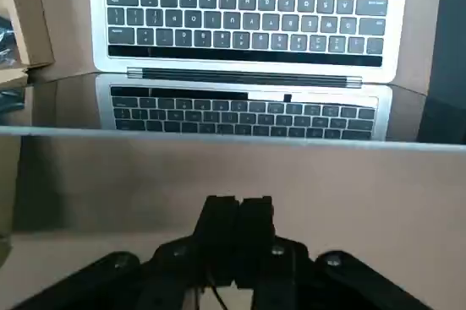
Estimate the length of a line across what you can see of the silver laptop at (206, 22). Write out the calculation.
True size ~ 30.5 cm
Endpoints: (92, 22), (402, 22)
Apparent size = 402 - 92 = 310 px
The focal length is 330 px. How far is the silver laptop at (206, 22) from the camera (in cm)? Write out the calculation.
Depth = focal length * true size / apparent size = 330 * 30.5 / 310 = 32.5 cm
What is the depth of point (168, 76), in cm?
33.2
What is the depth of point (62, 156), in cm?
35.4
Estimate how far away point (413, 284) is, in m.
0.388
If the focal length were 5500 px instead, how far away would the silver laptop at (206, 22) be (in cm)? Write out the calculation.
Depth = focal length * true size / apparent size = 5500 * 30.5 / 310 = 541.1 cm
